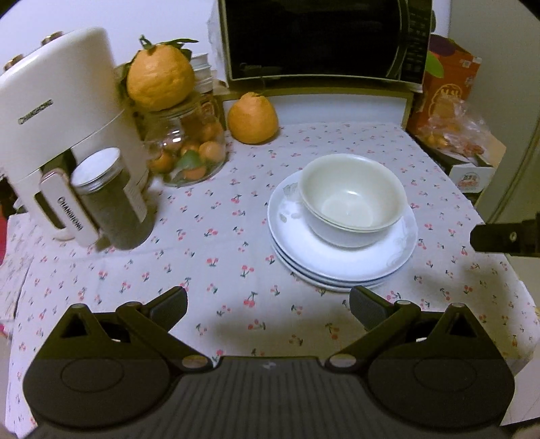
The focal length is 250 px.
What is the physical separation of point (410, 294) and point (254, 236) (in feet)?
0.652

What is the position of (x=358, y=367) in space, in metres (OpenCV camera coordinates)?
(0.024, 0.036, 0.056)

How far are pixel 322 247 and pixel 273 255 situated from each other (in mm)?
56

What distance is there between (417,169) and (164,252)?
0.445m

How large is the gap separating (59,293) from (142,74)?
31.3cm

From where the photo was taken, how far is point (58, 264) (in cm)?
28.3

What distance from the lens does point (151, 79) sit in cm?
24.6

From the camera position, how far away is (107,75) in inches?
9.37

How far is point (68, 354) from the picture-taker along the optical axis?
4.9 centimetres

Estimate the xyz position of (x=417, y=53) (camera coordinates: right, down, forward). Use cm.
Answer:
(33.0, -38.7, 37.2)

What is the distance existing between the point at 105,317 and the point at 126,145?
0.305 meters

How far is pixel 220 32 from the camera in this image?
1.118 feet

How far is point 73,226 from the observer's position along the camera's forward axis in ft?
0.791

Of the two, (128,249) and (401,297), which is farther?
(128,249)

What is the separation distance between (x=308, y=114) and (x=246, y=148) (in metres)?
0.190

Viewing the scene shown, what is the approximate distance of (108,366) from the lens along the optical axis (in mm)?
49

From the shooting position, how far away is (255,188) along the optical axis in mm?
365

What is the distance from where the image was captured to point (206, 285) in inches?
10.35

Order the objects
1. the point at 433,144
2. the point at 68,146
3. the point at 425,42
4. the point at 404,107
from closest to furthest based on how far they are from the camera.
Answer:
1. the point at 68,146
2. the point at 425,42
3. the point at 404,107
4. the point at 433,144

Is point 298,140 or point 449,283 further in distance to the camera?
point 298,140

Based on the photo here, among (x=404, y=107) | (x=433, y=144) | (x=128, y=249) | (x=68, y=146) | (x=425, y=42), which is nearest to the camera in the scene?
(x=68, y=146)

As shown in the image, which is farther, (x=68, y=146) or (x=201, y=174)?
(x=201, y=174)

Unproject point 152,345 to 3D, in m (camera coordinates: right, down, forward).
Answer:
(-0.035, 0.035, 0.065)
